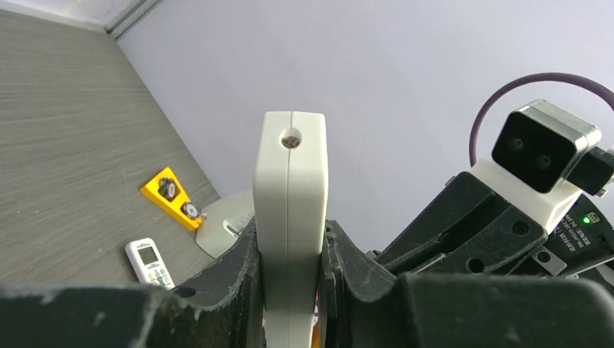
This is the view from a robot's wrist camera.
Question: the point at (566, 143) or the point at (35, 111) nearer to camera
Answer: the point at (566, 143)

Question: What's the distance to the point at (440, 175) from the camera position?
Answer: 79 cm

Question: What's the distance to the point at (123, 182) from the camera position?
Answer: 59 cm

